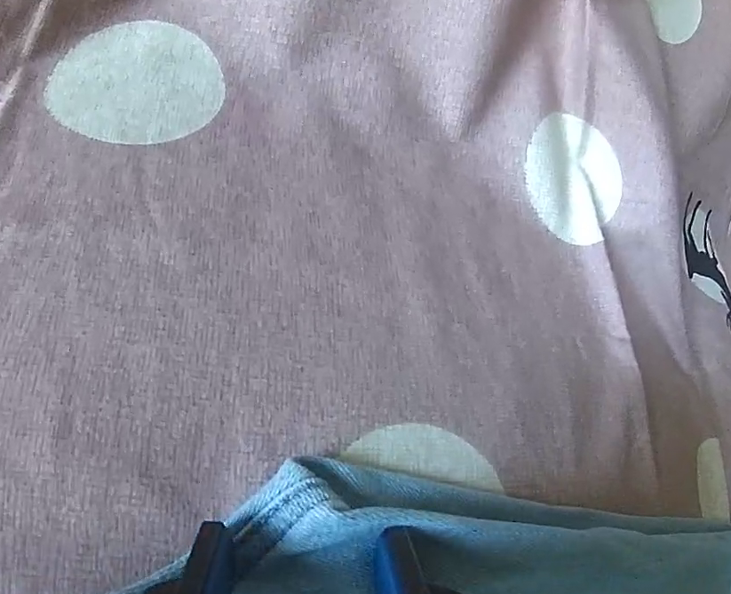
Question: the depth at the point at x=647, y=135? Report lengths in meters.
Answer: roughly 0.242 meters

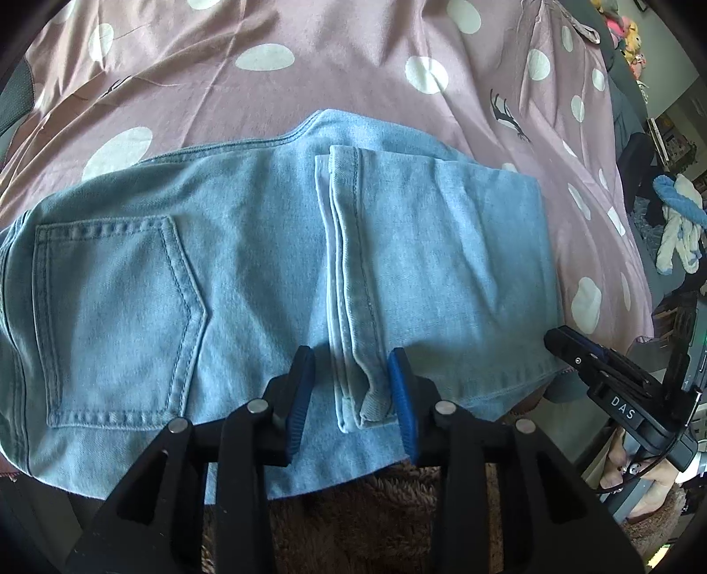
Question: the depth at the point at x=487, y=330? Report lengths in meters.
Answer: roughly 0.146 meters

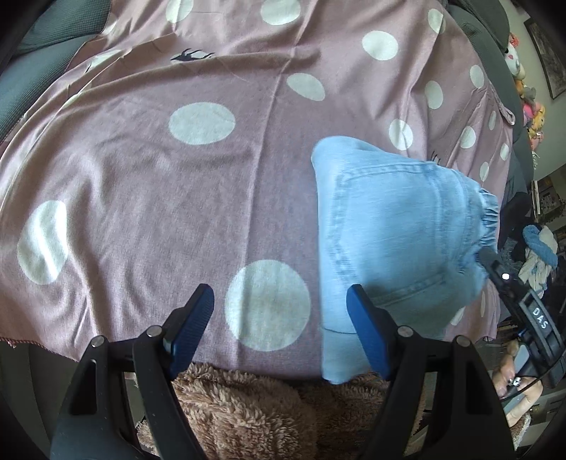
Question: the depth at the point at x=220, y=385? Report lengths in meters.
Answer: roughly 0.110 meters

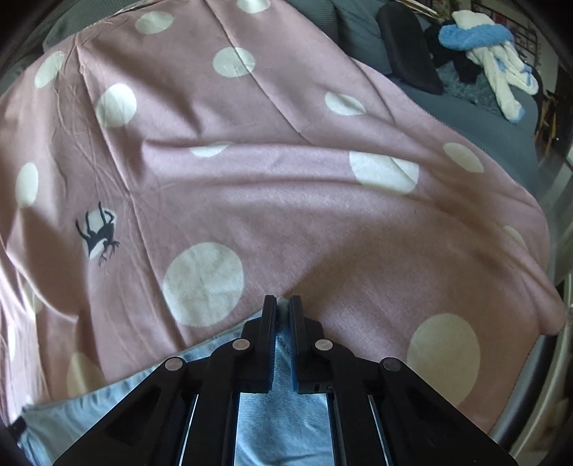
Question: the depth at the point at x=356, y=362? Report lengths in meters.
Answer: roughly 0.067 meters

